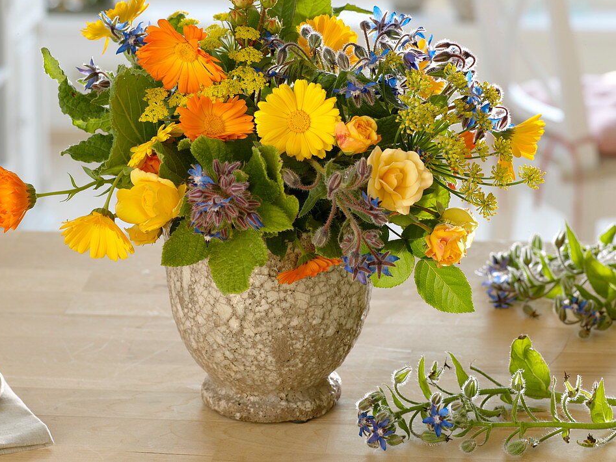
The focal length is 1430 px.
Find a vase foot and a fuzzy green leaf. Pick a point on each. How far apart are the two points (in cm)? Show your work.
Vase foot: pixel (272, 402), depth ~ 107.4 cm
Fuzzy green leaf: pixel (129, 115), depth ~ 99.0 cm
Offset across the image ~ 23.3 cm
Depth offset = 107.4 - 99.0 = 8.4 cm
Total distance = sqrt(offset across the image**2 + depth offset**2) = sqrt(23.3**2 + 8.4**2) = 24.8 cm
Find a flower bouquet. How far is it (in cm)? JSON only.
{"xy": [284, 159], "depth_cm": 97.0}
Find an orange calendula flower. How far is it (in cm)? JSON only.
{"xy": [178, 58], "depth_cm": 95.4}
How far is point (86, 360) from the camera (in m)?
1.186
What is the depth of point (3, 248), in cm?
141.8
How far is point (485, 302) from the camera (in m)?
1.309
